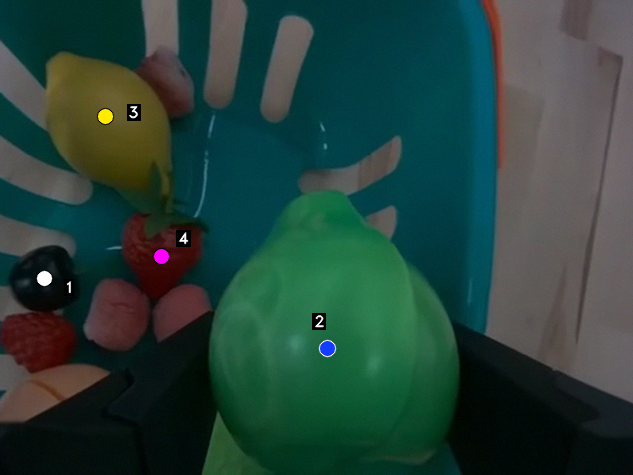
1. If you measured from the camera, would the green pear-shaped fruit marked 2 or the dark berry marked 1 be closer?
green pear-shaped fruit
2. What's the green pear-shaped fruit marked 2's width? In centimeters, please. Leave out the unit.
4.9
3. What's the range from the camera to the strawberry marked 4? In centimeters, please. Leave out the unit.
16.9
